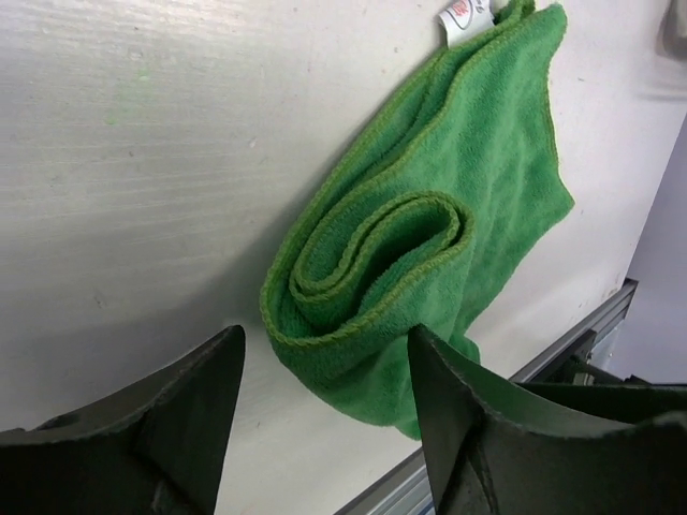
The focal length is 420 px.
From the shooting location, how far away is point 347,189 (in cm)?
15.8

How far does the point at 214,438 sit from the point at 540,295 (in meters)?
0.354

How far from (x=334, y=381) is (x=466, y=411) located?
0.067 metres

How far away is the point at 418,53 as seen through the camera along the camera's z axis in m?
0.175

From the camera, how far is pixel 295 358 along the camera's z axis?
0.446 ft

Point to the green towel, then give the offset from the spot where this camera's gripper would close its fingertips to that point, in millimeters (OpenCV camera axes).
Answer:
[429,225], offset (38, -37, 7)

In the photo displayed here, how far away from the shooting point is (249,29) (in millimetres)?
124

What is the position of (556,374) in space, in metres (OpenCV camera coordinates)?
(0.243, 0.134, 0.490)

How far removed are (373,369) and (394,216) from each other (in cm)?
5.5

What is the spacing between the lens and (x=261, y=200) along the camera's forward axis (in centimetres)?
14.8

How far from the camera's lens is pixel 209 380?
0.356 feet

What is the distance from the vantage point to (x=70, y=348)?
0.120 m

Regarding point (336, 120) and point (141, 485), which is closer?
point (141, 485)

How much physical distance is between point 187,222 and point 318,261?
0.045 m

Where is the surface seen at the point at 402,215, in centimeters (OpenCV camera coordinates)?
(1.8, -1.6, 14.9)

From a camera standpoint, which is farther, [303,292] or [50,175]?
[303,292]

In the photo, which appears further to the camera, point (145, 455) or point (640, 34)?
point (640, 34)

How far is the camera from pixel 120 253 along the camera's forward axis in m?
0.121
